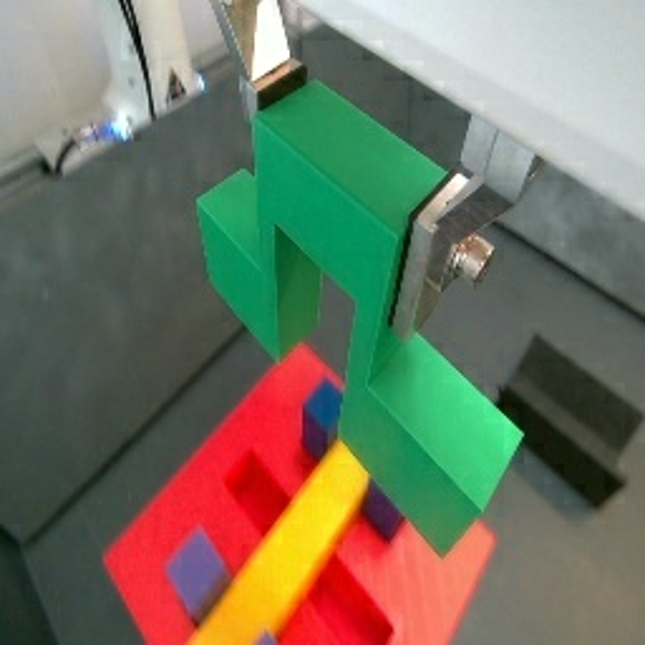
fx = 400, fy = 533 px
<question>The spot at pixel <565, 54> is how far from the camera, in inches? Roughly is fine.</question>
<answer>2</answer>
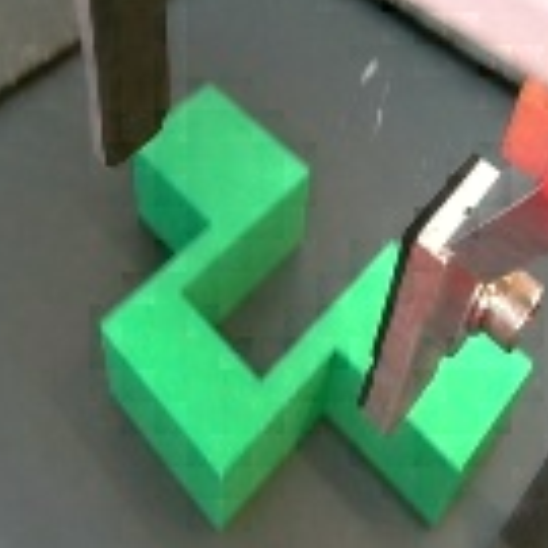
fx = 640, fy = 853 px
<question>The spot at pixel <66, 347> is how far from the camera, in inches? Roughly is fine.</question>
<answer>10</answer>
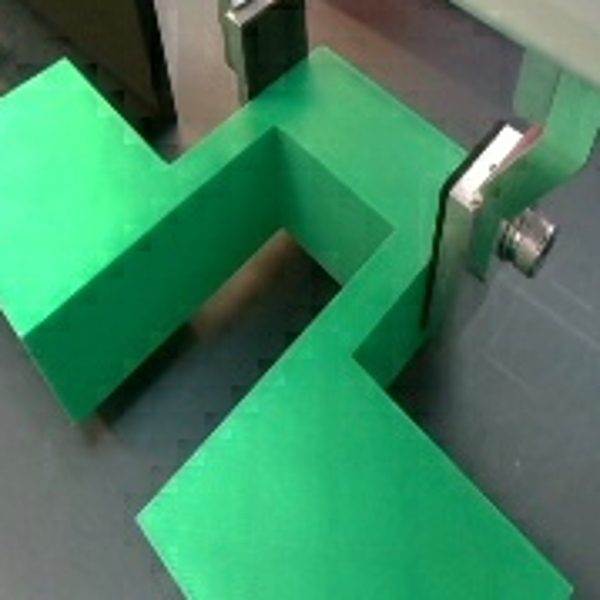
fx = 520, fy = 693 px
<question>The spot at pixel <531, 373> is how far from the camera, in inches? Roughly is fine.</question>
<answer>6</answer>
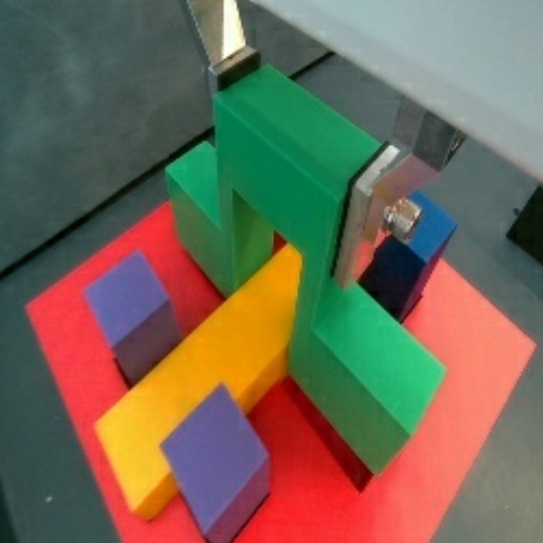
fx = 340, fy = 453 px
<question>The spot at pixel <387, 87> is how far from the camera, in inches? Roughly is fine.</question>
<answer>17</answer>
